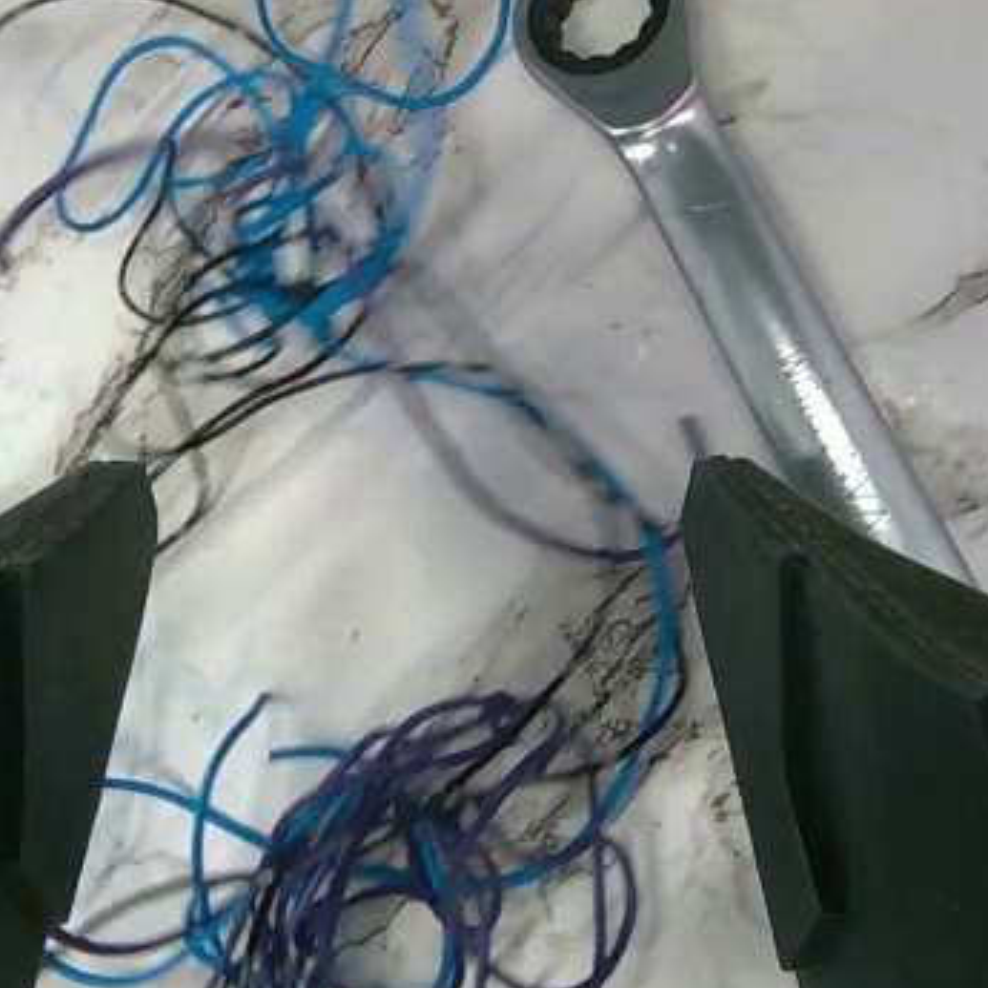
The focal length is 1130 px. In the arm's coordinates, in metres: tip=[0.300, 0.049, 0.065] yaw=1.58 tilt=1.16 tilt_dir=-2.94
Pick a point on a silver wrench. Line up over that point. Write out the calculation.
Silver wrench: pixel (820, 422)
Going straight down, the gripper lands at: (550, 522)
Offset right in the image ≈ 0.046 m
Offset up in the image ≈ 0.013 m
Image right, in the arm's axes = (cos(yaw), sin(yaw)) = (cos(1.58), sin(1.58)) = (-0.009, 1.000)
Image up, in the arm's axes = (-sin(yaw), cos(yaw)) = (-1.000, -0.009)
Move = offset right · image right + offset up · image up = 0.046 · (-0.009, 1.000) + 0.013 · (-1.000, -0.009) = (-0.013, 0.046) m
Target = tip + move = (0.300, 0.049) + (-0.013, 0.046) = (0.287, 0.095) m
Distance to move = √((-0.013)² + 0.046²) = 0.048 m
Lined up to begin with (within 0.02 m)? 0.048 ≥ 0.02, so no
